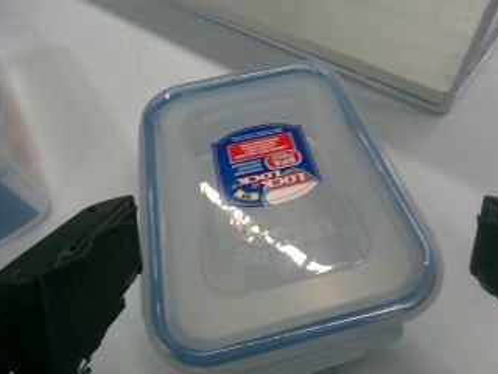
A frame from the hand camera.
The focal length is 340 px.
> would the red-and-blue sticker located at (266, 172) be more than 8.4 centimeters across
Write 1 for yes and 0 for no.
0
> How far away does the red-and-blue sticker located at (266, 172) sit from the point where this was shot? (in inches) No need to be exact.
5
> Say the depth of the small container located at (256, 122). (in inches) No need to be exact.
6
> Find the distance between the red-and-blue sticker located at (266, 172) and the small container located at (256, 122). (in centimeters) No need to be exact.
3
